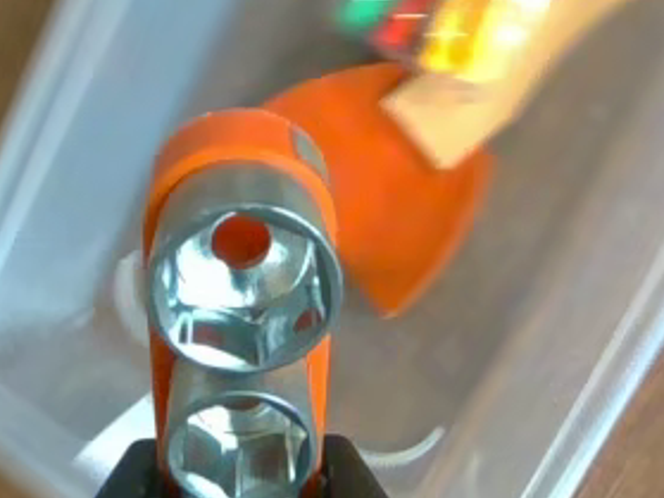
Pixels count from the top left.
**Question:** When you look at this photo, can you tell me which of the two, the surface at (65, 98) or the surface at (441, 387), is positioned farther away from the camera that took it?
**Answer:** The surface at (441, 387).

**Question:** Depth of the surface at (472, 179) from the viewer?
**Answer:** 11.9 inches.

**Question:** Which one is closer to the lens, the surface at (215, 220) or the surface at (600, 315), in this image?
**Answer:** The surface at (215, 220).

**Question:** I want to know how far the surface at (339, 370) is from the camera.
**Answer:** 12.7 inches.

**Question:** please estimate depth for the surface at (500, 411)
**Answer:** 12.4 inches.

**Question:** How far does the surface at (339, 370) sit from the surface at (472, 179)?
**Answer:** 3.7 inches.

**Question:** What's the as-the-crow-flies distance from the surface at (65, 98) to the surface at (441, 387)?
**Answer:** 7.2 inches.

